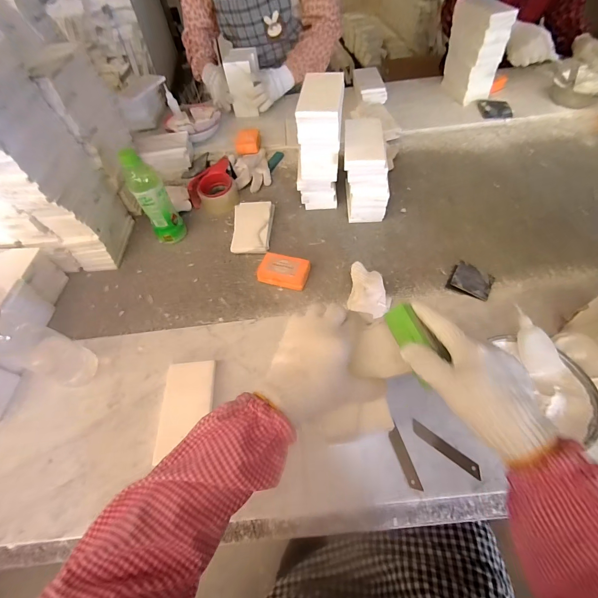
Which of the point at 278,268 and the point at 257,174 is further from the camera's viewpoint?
the point at 257,174

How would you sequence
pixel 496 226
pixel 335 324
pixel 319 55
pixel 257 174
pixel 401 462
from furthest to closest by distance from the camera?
pixel 319 55, pixel 257 174, pixel 496 226, pixel 401 462, pixel 335 324

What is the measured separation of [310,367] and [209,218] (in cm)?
57.4

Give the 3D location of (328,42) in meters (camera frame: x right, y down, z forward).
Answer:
(0.093, -0.812, 0.978)

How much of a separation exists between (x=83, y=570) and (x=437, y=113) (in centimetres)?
118.4

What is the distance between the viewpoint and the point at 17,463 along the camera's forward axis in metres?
0.473

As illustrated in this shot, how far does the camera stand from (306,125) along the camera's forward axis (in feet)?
1.866

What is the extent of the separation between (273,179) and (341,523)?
0.760m

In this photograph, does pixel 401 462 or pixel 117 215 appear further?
pixel 117 215

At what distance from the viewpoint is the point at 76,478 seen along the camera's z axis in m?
0.459

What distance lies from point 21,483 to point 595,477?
0.682 metres

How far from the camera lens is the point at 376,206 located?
26.42 inches

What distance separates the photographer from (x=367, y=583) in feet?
1.539

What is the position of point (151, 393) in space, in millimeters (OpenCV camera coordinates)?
(-246, 158, 520)

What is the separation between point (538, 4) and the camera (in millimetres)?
1100

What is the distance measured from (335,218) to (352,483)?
53.5cm

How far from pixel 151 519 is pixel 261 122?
106.8cm

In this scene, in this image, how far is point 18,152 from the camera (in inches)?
19.75

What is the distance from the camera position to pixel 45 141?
0.552 m

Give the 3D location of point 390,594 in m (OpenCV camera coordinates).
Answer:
(0.127, 0.414, 0.436)

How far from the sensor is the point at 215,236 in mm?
734

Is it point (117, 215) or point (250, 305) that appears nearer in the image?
point (250, 305)

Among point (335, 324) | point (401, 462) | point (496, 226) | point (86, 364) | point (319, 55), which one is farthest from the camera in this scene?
point (319, 55)
